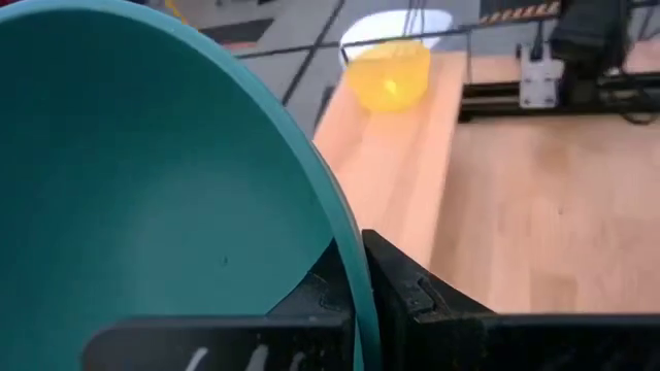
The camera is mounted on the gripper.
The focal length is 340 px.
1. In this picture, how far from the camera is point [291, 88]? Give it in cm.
Looks like 242.5 centimeters.
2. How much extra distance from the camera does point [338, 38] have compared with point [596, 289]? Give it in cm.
by 221.9 centimeters
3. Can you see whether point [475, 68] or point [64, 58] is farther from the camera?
That would be point [475, 68].
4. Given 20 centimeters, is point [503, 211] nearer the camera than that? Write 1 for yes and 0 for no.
0
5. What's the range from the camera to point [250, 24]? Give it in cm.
Roughly 337.8 centimeters.
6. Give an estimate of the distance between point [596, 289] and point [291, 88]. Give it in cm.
Just about 229.0 centimeters.
